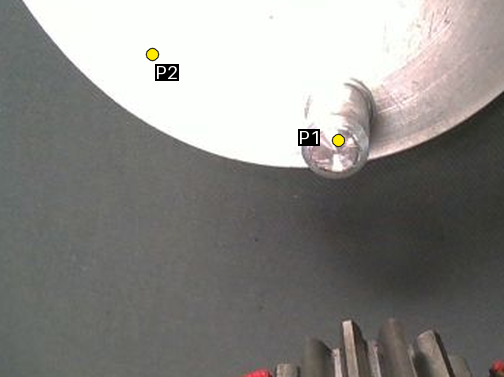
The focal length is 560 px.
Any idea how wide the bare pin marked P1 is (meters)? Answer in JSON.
{"estimate_m": 0.014}
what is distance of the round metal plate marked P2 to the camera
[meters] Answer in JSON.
{"estimate_m": 0.123}
